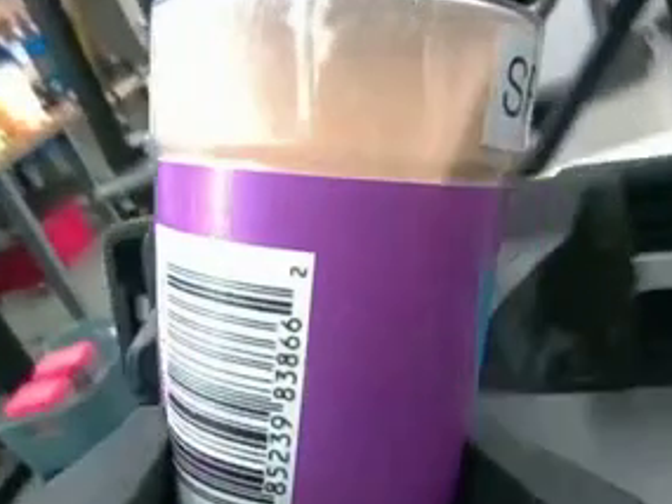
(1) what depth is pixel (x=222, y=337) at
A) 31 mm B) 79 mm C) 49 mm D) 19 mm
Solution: B
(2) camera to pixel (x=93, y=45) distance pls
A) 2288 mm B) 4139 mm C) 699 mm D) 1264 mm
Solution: D
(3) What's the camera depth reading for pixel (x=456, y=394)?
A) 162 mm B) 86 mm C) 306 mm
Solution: B
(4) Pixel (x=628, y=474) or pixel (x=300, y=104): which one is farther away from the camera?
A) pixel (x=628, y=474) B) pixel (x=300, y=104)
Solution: A
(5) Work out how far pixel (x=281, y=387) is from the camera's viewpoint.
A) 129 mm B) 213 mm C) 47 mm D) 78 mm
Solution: D
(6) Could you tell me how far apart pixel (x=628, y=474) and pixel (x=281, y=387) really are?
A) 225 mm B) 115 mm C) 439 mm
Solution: C
